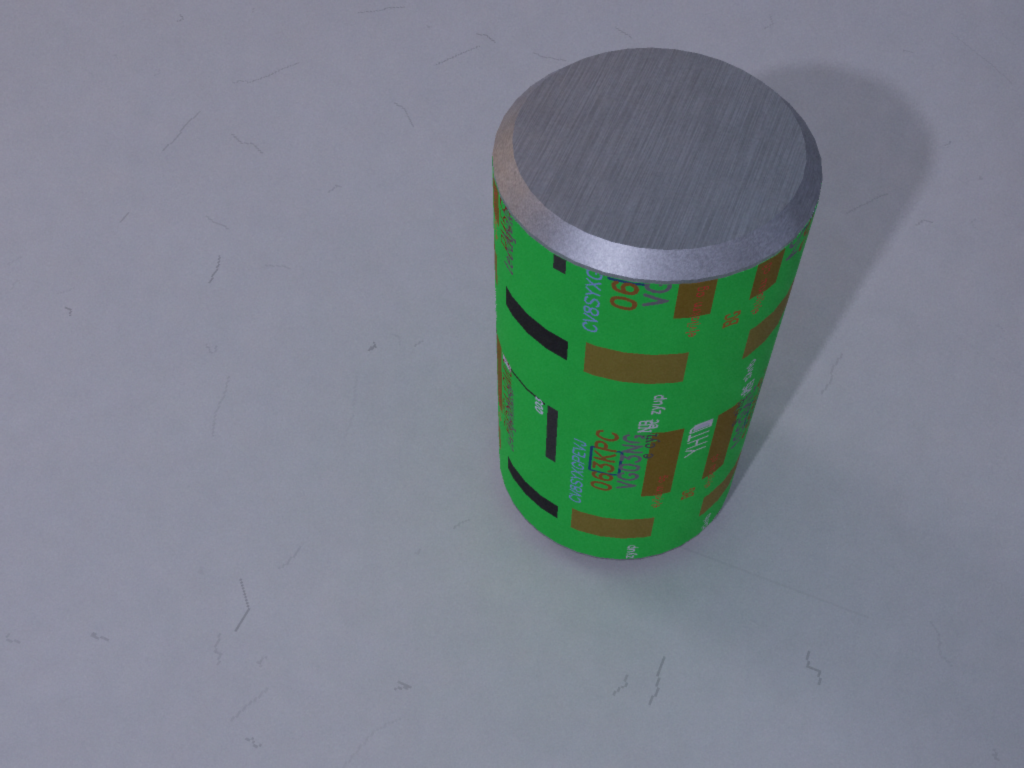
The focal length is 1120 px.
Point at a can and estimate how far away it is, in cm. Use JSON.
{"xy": [640, 289], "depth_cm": 20.8}
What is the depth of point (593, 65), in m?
0.235
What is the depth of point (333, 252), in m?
0.368
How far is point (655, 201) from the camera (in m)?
0.212
